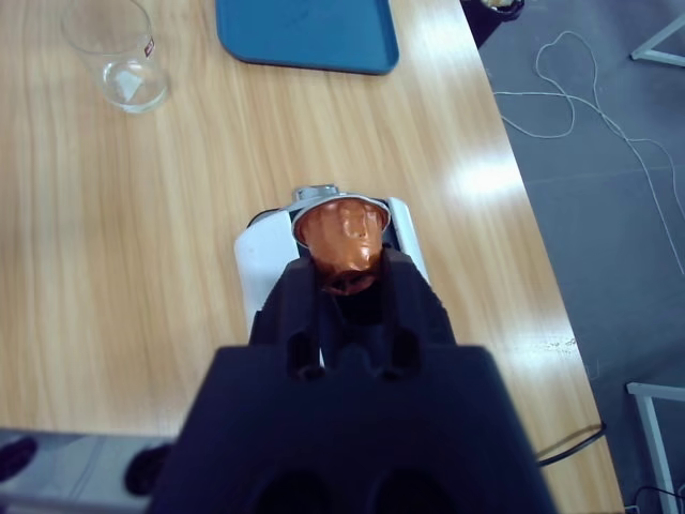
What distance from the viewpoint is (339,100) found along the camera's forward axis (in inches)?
16.56

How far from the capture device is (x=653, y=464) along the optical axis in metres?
1.397

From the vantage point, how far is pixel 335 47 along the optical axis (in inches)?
17.00

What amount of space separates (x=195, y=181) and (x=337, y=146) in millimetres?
175

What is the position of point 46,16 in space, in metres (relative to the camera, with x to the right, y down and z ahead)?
(-0.348, -0.292, 0.336)

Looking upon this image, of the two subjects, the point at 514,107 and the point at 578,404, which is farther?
the point at 514,107

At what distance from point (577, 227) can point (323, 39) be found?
158.5cm

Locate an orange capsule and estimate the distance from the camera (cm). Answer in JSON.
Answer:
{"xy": [343, 242], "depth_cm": 10.3}

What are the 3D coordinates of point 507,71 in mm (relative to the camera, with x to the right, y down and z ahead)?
(800, -1026, 1610)

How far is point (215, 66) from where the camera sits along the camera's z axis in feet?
1.252

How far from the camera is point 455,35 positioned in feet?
1.647

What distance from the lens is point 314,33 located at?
427 mm

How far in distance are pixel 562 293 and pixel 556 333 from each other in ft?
3.919

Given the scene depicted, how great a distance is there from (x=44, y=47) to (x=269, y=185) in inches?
11.30

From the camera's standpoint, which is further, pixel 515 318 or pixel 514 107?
pixel 514 107

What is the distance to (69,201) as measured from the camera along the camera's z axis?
311mm

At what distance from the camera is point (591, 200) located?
159.6 centimetres

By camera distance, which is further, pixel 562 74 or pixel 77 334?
pixel 562 74
